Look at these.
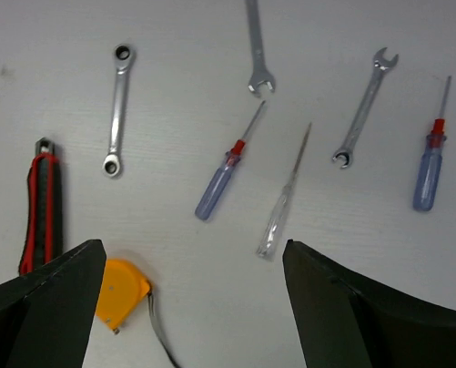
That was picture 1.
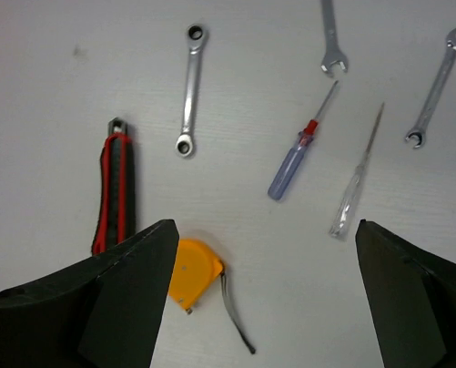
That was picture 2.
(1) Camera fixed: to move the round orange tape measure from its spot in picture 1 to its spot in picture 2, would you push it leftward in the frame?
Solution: no
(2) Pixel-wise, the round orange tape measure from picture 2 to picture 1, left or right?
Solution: left
